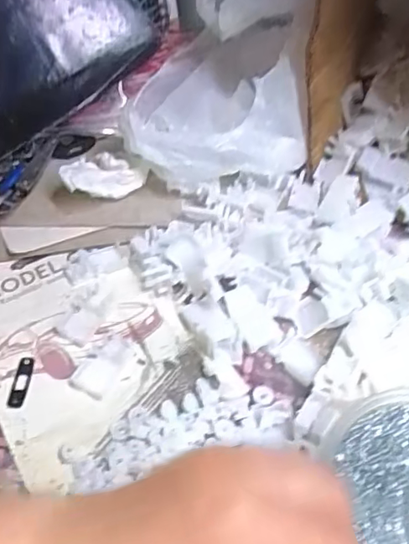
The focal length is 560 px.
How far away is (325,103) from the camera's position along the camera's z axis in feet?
1.504

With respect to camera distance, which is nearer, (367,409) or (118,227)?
(367,409)

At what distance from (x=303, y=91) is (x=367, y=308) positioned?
172 mm

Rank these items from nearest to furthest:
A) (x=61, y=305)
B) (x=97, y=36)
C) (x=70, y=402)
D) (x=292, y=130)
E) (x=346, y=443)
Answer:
(x=346, y=443) → (x=70, y=402) → (x=61, y=305) → (x=292, y=130) → (x=97, y=36)

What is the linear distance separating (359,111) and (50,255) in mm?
293

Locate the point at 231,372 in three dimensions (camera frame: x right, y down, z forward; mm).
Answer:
(18, 66, 371)

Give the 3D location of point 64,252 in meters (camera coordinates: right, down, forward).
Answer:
(-0.108, -0.015, 0.433)

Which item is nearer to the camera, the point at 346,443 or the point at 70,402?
the point at 346,443

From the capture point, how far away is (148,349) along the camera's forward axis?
380 millimetres

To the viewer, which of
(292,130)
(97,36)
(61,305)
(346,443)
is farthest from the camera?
(97,36)

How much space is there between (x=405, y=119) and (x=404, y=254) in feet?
0.432

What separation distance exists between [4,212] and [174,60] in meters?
0.203

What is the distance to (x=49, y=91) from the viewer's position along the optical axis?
50.2 cm

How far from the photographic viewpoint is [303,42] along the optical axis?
401mm

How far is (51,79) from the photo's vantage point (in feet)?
1.653

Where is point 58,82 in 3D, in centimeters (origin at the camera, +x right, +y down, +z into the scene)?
(-13.3, -17.2, 50.4)

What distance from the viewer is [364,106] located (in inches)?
19.07

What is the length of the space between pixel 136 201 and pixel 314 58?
0.589 ft

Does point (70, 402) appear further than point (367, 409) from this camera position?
Yes

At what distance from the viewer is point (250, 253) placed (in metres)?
0.408

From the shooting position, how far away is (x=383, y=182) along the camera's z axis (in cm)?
46.9

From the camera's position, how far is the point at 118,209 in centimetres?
46.4

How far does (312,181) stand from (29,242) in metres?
0.238
